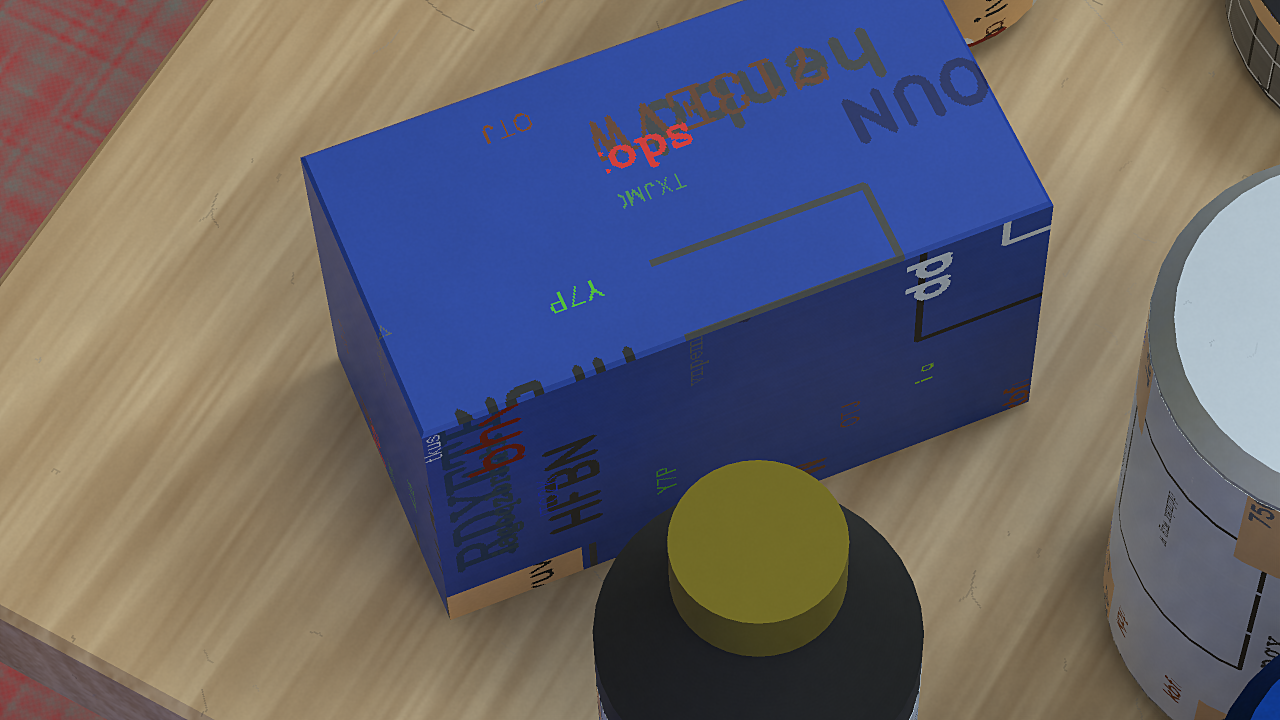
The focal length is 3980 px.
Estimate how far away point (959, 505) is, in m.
0.789
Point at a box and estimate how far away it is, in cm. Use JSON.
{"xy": [677, 276], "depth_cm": 72.6}
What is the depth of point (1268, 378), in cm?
67.6
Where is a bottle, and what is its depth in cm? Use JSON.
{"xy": [758, 609], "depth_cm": 65.1}
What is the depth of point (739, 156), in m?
0.738
